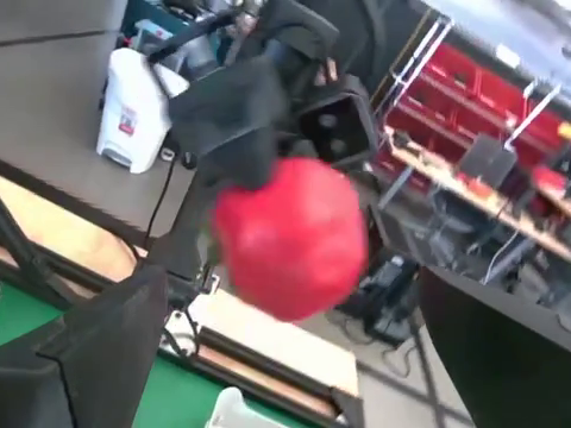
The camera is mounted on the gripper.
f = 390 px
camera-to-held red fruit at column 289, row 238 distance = 0.4 ft
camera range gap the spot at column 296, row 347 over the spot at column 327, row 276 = 1.9 ft
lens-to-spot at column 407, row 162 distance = 10.1 ft
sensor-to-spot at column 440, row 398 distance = 7.2 ft
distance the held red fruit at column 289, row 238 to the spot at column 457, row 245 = 12.6 ft
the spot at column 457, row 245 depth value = 11.9 ft
